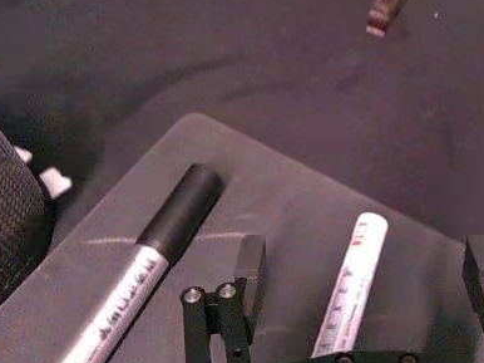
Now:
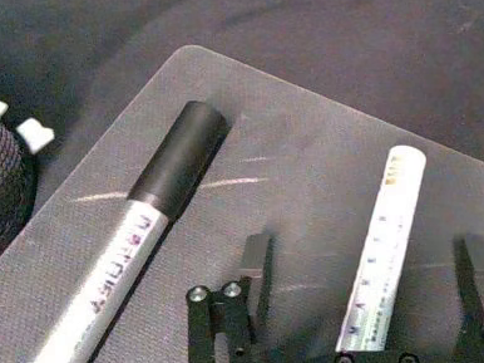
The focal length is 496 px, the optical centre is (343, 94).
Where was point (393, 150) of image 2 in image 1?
[361, 216]
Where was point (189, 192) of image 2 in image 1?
[187, 242]
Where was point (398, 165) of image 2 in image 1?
[364, 229]
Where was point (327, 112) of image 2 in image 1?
[308, 180]
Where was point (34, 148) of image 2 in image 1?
[53, 194]
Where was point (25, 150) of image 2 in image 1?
[47, 195]
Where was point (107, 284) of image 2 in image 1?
[114, 315]
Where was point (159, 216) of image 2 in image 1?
[162, 260]
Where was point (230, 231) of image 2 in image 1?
[219, 277]
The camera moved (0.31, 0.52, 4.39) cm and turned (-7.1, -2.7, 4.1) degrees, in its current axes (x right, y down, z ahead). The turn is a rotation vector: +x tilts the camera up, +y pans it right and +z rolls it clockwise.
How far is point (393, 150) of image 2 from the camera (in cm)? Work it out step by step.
Same point in image 1: (361, 216)
Lens distortion: small
With the camera's turn undone = (361, 216) rotated by (7.1, 2.7, -4.1) degrees = (390, 150)
Parallax in x = 390 - 393 = -3 px, too small to triangulate
Estimated depth: about 19.8 cm
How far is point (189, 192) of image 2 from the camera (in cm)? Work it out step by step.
Same point in image 1: (187, 242)
Lens distortion: small
With the camera's turn undone = (187, 242) rotated by (7.1, 2.7, -4.1) degrees = (225, 185)
Parallax in x = 225 - 189 = 36 px
Pixels from centre = 225 - 343 = -118 px
Depth = (focal length * move right - pixels from centre * move ahead) / parallax = (496 * 0.31 - (-118) * 4.39) / 36 = (153.76 - (-518.02)) / 36 = 671.78 / 36 = 18.7 cm
